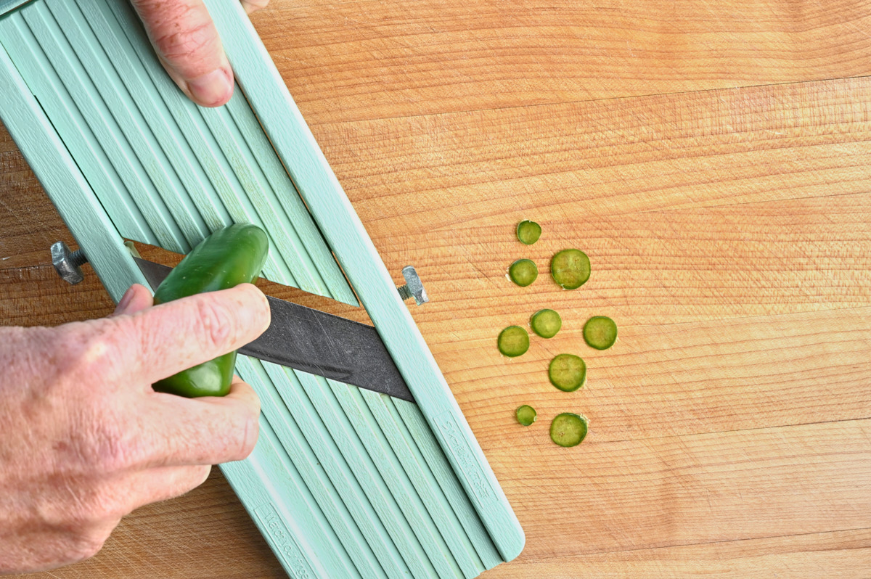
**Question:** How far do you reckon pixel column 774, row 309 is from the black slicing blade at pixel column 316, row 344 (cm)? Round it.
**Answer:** 20cm

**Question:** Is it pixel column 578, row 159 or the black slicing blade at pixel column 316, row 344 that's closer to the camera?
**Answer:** The black slicing blade at pixel column 316, row 344

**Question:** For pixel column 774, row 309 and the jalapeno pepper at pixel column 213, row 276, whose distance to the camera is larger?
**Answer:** Pixel column 774, row 309

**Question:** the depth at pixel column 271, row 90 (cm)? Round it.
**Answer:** 26cm

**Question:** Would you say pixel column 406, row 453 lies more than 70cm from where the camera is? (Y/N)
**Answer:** N

